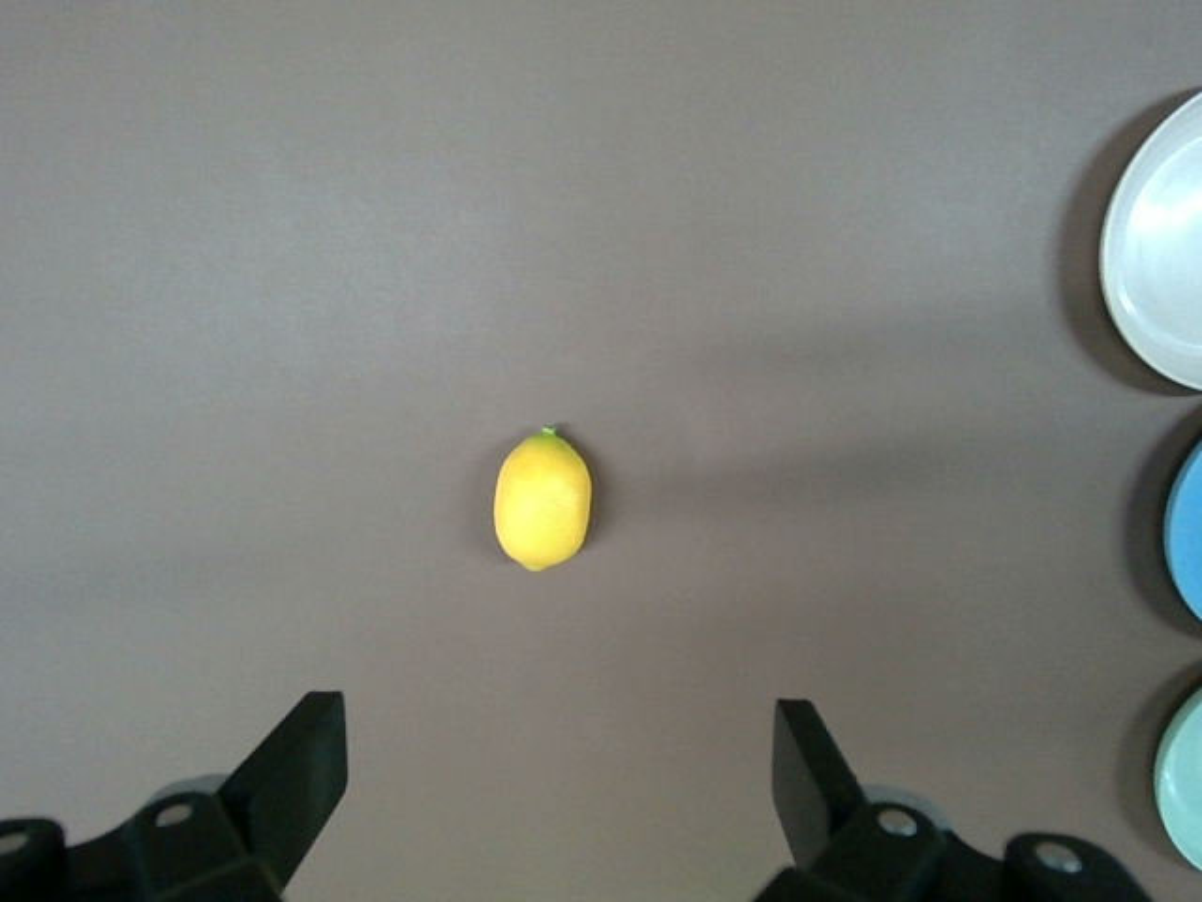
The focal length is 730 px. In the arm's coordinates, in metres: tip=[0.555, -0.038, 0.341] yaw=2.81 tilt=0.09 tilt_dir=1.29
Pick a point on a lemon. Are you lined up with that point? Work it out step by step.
Lemon: pixel (545, 487)
Spot straight below the gripper: (588, 470)
Gap right in the image ≈ -0.026 m
Gap up in the image ≈ -0.006 m
Image right, in the arm's axes = (cos(yaw), sin(yaw)) = (cos(2.81), sin(2.81)) = (-0.946, 0.326)
Image up, in the arm's axes = (-sin(yaw), cos(yaw)) = (-0.326, -0.946)
Move = gap right * image right + gap up * image up = -0.026 * (-0.946, 0.326) + (-0.006) * (-0.326, -0.946) = (0.027, -0.003) m
Target = tip + move = (0.555, -0.038) + (0.027, -0.003) = (0.582, -0.041) m
Length of the move = sqrt(0.027^2 + (-0.003)^2) = 0.027 m
Lined up (within 0.02 m)? 0.027 >= 0.02, so no
